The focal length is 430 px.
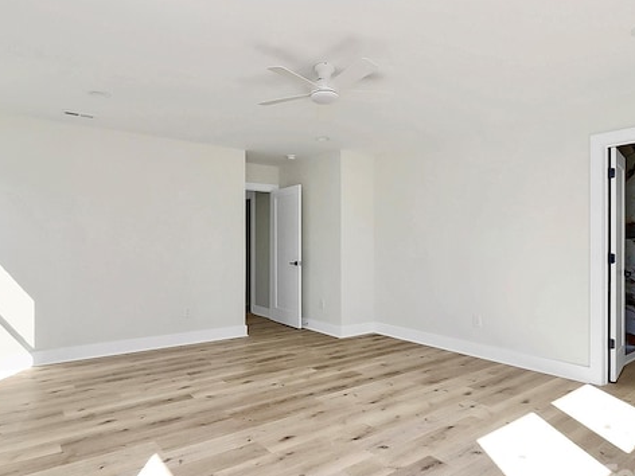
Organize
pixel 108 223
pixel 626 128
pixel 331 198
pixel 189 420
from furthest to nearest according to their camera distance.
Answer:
pixel 331 198 > pixel 108 223 > pixel 626 128 > pixel 189 420

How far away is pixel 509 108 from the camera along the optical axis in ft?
13.6

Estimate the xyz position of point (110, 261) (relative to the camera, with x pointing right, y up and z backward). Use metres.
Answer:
(-2.38, -0.27, -4.86)

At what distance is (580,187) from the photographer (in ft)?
13.5

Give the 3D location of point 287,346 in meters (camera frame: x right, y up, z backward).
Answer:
(-0.39, -1.36, -5.31)

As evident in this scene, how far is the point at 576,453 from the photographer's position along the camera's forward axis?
8.41 ft

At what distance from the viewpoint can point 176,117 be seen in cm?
440

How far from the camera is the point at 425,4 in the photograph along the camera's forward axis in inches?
94.1

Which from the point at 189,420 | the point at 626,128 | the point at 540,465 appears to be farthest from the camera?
the point at 626,128

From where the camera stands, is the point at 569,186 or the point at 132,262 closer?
the point at 569,186

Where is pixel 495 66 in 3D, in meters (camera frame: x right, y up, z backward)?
(1.29, 1.24, -3.21)

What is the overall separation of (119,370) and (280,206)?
351cm

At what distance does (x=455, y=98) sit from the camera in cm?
389

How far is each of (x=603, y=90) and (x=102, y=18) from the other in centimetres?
384

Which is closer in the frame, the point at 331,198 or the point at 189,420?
the point at 189,420

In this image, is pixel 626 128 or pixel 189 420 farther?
pixel 626 128

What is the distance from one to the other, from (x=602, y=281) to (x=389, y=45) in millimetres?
2896

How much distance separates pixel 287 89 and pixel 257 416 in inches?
103

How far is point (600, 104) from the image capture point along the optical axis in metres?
3.99

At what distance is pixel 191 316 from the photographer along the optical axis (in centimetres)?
540

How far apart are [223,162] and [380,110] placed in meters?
2.39

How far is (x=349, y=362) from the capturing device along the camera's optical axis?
15.1 ft

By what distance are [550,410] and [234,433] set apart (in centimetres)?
237
